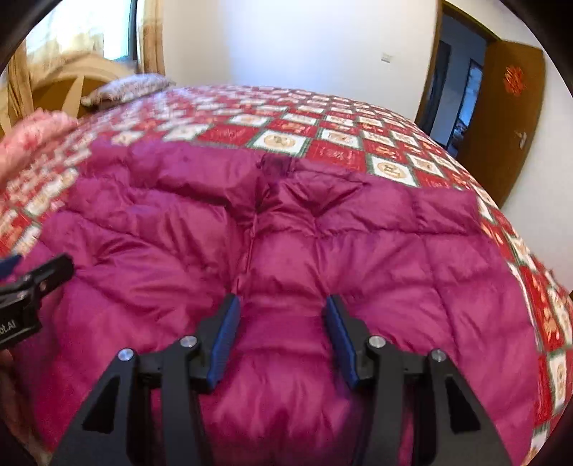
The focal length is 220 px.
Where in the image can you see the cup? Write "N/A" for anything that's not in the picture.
N/A
Camera-wise, the spot at 307,64 or the spot at 284,240, which is closer? Reply in plain English.
Looking at the spot at 307,64 and the spot at 284,240, what sits nearer the lens is the spot at 284,240.
Locate the magenta jacket and estimate the distance from the camera (millimetres). Write "N/A" for anything that's not in the picture.
287,251, 139 mm
